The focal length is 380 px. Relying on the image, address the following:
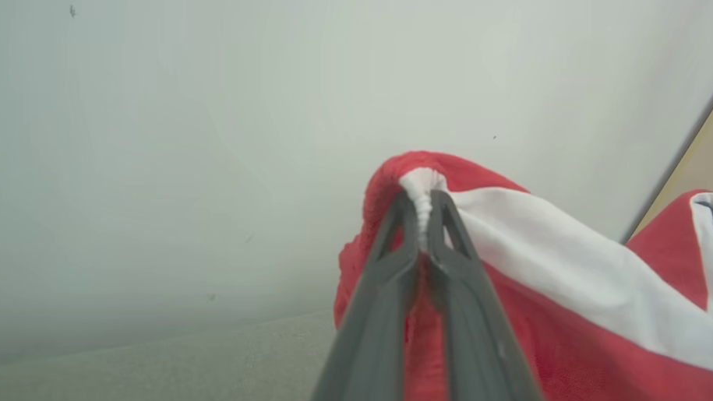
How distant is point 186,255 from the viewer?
512 millimetres

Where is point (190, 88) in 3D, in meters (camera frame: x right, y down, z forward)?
(-0.174, -0.119, 0.418)

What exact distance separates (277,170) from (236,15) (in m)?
0.189

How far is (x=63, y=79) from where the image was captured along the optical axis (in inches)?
14.42

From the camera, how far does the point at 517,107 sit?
0.571m

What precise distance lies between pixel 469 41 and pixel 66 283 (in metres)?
0.581

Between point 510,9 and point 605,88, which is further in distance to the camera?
point 605,88

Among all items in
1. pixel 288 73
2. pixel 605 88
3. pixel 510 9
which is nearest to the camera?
pixel 288 73

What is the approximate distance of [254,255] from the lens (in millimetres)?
559

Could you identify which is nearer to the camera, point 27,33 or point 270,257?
point 27,33

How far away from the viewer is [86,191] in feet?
1.383

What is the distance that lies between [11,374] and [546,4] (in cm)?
72.1

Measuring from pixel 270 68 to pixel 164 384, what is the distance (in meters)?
0.329

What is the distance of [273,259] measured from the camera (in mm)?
579

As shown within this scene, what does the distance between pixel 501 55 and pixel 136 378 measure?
1.875ft

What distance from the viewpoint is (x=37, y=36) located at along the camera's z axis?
0.344m

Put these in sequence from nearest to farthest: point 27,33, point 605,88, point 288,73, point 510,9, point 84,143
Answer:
1. point 27,33
2. point 84,143
3. point 288,73
4. point 510,9
5. point 605,88

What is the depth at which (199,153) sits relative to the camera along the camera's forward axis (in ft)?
1.494

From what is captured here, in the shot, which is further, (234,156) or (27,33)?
(234,156)

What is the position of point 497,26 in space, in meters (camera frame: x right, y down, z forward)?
(0.203, -0.252, 0.511)

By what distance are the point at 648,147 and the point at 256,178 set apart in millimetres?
816

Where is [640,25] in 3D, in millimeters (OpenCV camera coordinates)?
(481, -300, 563)

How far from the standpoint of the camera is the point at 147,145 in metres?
0.428
